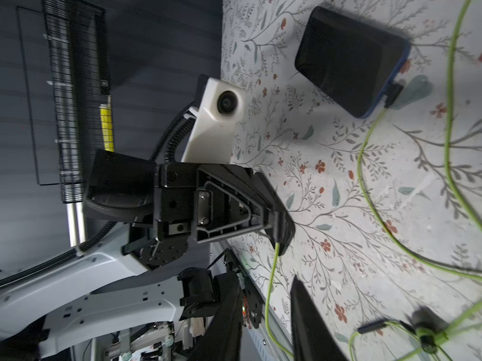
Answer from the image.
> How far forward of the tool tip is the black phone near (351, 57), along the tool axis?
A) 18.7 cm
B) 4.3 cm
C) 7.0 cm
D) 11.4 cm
A
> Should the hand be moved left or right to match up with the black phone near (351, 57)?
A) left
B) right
B
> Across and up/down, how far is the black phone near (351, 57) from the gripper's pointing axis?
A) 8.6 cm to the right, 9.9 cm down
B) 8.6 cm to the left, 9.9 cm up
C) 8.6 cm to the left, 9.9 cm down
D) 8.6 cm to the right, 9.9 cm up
D
